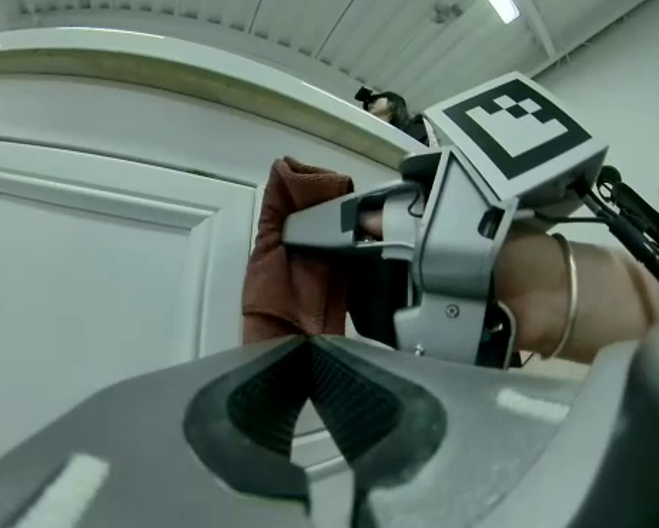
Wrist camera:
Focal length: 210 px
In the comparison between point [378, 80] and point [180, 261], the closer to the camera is point [180, 261].
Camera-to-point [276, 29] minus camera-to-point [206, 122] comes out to 3.5 feet.
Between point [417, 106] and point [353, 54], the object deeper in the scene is point [417, 106].
